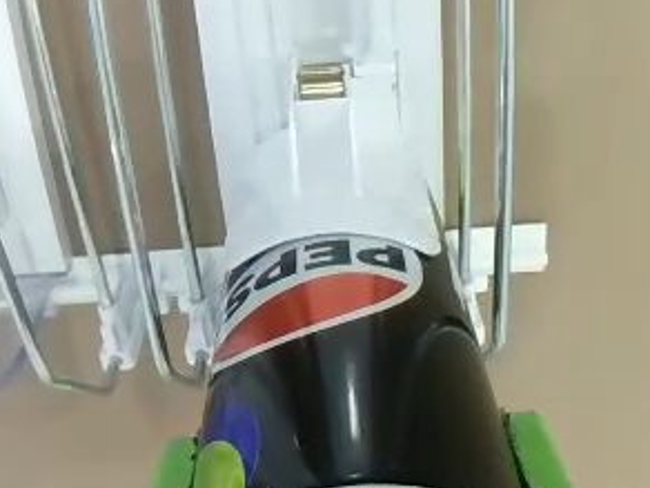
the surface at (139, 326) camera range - 258mm
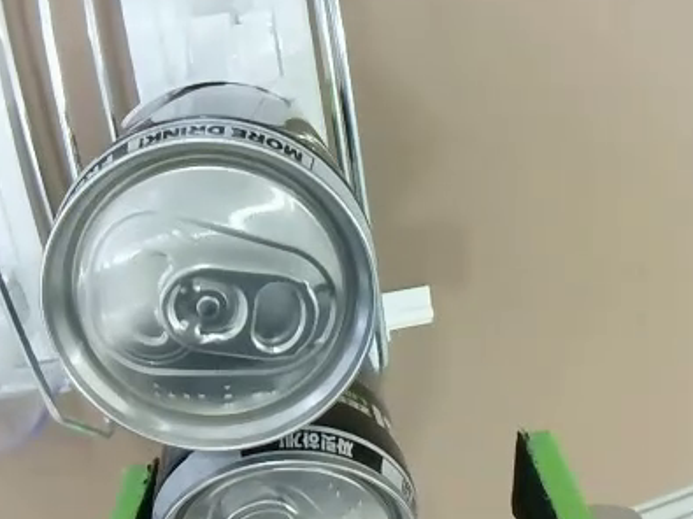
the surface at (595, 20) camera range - 235mm
